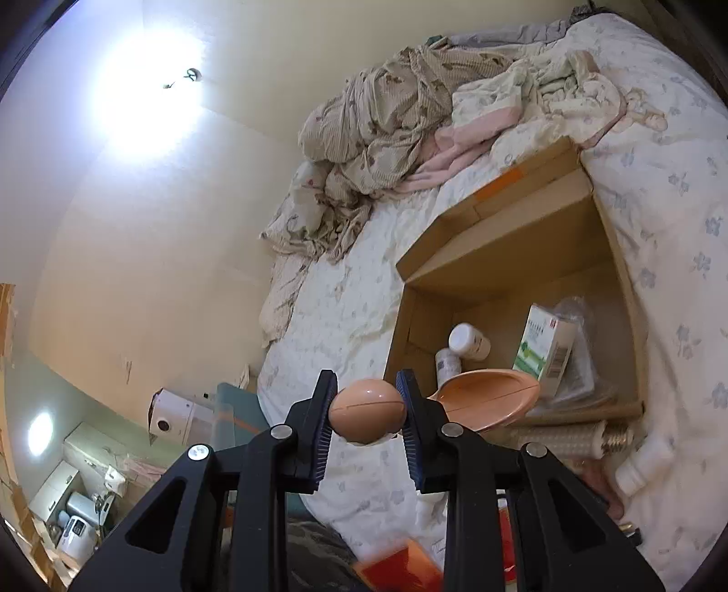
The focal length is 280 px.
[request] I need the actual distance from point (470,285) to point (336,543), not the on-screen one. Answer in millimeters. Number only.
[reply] 441
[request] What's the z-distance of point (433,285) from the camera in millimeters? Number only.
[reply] 364
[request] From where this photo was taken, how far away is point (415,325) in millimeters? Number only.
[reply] 366
